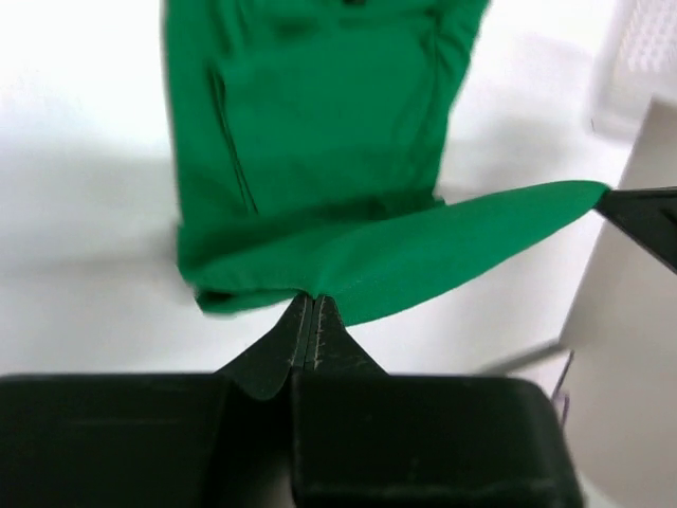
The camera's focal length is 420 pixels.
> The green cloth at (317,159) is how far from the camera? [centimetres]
30.6 cm
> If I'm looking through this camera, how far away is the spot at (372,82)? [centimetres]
30.4 cm
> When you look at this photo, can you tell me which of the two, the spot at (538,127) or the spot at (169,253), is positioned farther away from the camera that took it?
The spot at (538,127)
